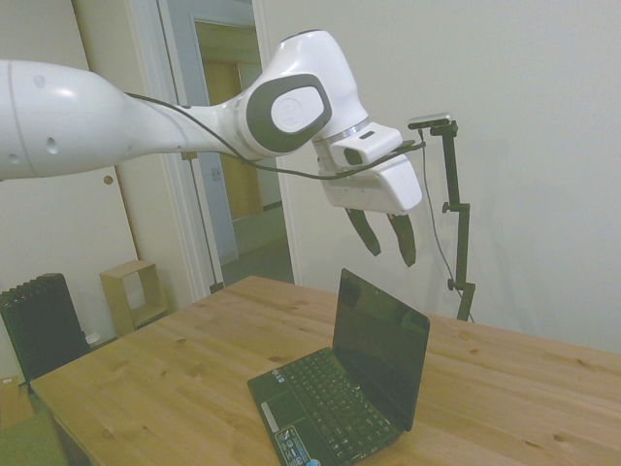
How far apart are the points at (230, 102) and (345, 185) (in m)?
0.204
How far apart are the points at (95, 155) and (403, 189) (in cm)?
34.7
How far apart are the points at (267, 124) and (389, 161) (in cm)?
15.8
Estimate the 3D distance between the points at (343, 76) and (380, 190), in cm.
15.5
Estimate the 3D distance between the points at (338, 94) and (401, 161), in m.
0.117
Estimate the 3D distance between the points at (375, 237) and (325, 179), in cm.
12.8
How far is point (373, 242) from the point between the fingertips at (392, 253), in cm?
4.3
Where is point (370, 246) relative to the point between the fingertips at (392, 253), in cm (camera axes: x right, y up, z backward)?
-3.2, 1.2, -2.8
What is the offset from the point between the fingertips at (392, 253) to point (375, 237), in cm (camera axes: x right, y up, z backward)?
-2.3, 2.6, -3.0
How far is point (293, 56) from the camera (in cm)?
46.9
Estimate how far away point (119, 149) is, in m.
0.404
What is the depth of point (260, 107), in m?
0.441
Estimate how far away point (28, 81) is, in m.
0.338
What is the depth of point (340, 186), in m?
0.601
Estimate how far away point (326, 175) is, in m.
0.618
